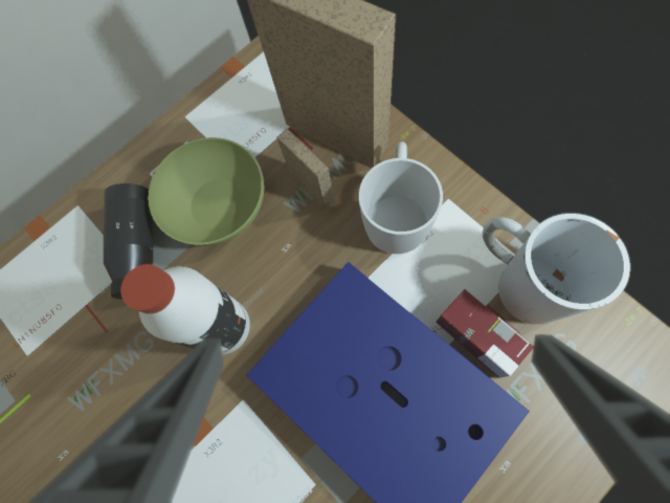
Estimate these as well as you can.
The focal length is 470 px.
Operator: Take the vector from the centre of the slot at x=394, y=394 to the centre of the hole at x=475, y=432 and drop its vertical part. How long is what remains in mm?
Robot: 70 millimetres
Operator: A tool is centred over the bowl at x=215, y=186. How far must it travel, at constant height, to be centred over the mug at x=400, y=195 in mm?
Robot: 187 millimetres
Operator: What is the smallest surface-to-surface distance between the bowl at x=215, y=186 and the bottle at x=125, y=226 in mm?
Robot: 7 millimetres
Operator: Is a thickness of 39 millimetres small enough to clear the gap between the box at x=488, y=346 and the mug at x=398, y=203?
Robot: yes
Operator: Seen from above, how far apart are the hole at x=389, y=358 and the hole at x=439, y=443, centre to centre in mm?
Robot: 77 millimetres
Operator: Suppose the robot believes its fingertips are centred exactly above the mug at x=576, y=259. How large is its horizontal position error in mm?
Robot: 175 millimetres
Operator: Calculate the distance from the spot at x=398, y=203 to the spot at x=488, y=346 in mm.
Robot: 163 millimetres
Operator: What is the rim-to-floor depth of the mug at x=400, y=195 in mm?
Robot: 66 millimetres
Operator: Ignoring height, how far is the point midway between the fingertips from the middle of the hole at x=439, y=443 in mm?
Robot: 67 millimetres
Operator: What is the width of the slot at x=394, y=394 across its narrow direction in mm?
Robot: 8 millimetres
